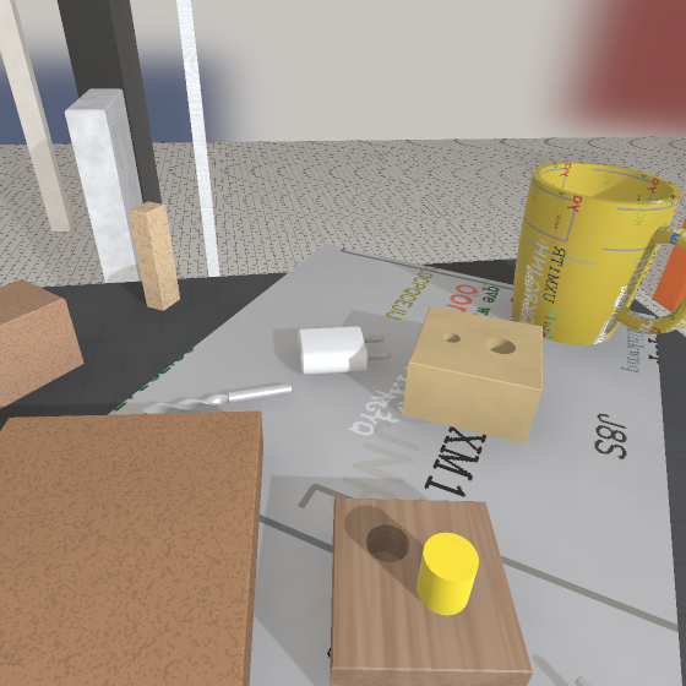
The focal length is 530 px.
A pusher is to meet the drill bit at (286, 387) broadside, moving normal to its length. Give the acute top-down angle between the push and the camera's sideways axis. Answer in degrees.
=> 72°
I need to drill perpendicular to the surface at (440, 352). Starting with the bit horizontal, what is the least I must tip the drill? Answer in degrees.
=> 90°
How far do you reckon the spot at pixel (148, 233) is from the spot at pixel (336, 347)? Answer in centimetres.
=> 14.5 centimeters
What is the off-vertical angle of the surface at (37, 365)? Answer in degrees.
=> 0°
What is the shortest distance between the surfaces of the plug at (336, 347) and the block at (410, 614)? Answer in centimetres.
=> 10.9 centimeters
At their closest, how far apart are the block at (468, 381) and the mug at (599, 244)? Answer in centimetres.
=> 4.5 centimeters
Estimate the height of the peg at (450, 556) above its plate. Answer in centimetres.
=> 1.9 centimeters
